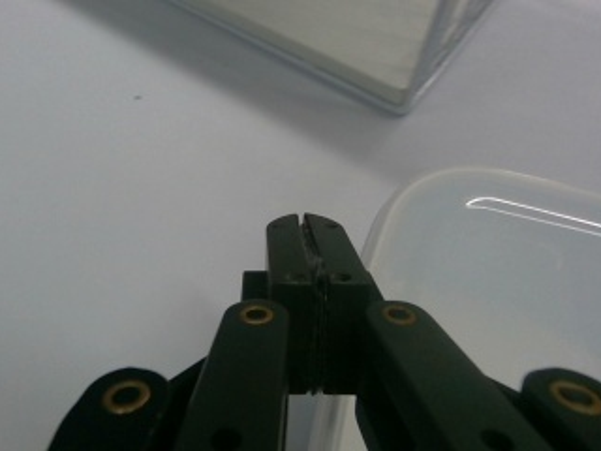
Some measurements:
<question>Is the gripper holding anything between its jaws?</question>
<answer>No, nothing</answer>
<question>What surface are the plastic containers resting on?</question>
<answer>A plain white surface</answer>
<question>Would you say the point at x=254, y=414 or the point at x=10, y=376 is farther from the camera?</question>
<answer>The point at x=10, y=376 is further.</answer>
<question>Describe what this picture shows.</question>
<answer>A black gripper with closed jaws is above a white surface, with a translucent rounded container on the right and part of a clear, straight-edged box at the top.</answer>
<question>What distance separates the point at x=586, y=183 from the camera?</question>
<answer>Estimated at 7.9in.</answer>
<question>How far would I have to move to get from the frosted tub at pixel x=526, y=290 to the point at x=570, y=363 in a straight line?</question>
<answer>1.2in</answer>
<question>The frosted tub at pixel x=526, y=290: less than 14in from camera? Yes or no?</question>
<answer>Yes.</answer>
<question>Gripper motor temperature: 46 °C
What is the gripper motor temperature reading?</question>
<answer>The gripper motor temperature is 46 °C.</answer>
